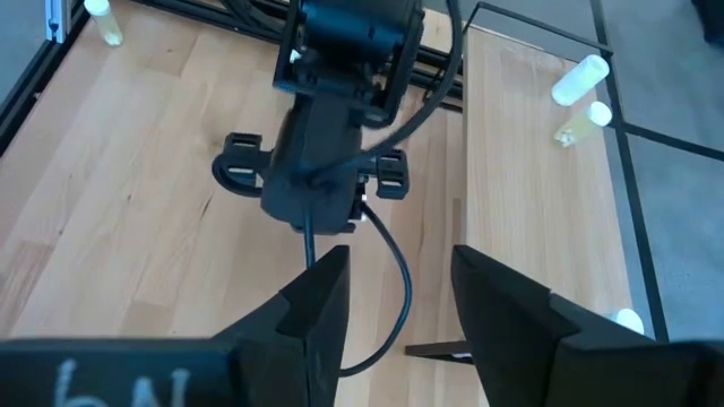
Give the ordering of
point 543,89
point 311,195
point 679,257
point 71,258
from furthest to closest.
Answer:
point 679,257 > point 543,89 > point 71,258 > point 311,195

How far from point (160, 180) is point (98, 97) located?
146 mm

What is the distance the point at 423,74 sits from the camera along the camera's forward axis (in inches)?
24.19

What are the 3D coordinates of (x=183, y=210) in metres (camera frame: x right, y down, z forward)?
(-0.221, 0.014, 0.451)

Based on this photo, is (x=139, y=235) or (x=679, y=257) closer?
(x=139, y=235)

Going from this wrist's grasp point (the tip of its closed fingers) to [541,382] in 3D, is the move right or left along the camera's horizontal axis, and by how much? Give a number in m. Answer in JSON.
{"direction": "right", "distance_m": 0.021}

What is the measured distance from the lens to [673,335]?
1587 mm

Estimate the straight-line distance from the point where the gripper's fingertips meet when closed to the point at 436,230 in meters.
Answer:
0.432

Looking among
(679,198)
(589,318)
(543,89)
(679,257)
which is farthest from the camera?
(679,198)

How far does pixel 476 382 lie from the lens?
46.3 cm

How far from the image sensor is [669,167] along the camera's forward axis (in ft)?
6.475

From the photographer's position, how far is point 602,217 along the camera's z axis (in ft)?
1.382

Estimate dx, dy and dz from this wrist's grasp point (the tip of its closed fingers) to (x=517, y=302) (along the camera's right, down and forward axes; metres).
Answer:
(0.020, 0.001, -0.039)

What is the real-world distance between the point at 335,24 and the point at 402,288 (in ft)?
1.172

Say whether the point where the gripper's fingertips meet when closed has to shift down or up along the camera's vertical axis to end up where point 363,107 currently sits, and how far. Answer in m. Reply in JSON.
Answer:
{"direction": "up", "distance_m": 0.078}

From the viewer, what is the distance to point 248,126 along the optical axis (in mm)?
515

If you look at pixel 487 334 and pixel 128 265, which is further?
pixel 128 265

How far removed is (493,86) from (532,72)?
0.243ft

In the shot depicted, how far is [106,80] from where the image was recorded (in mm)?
487

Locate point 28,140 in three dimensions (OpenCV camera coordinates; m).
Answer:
(-0.402, -0.071, 0.435)

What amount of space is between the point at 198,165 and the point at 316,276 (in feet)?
1.467

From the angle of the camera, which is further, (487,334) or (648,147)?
(648,147)

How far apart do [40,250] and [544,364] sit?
0.512m

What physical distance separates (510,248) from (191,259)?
1.186 ft

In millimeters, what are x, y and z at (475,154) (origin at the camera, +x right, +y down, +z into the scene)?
(128, -51, 408)

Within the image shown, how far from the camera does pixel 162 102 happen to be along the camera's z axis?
1.627 feet

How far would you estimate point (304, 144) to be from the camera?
8.73 inches
